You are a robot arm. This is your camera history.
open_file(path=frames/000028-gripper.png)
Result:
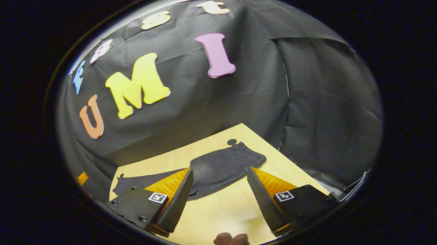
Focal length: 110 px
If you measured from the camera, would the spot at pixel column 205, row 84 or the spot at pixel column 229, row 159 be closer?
spot at pixel column 229, row 159
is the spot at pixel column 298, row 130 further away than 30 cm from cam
yes
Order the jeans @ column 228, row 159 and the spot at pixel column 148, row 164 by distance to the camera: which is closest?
jeans @ column 228, row 159
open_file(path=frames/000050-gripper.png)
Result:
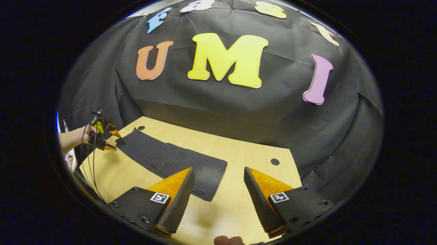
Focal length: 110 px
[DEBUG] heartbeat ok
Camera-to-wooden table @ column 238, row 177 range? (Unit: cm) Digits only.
41.1
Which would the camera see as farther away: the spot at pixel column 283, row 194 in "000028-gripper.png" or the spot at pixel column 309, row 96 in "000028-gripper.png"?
spot at pixel column 309, row 96 in "000028-gripper.png"
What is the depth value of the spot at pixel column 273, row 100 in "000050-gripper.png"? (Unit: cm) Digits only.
44.4
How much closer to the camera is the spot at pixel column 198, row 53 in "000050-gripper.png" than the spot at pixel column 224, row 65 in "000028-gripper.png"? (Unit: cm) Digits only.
9.4
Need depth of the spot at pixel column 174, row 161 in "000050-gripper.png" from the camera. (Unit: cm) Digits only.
40.4
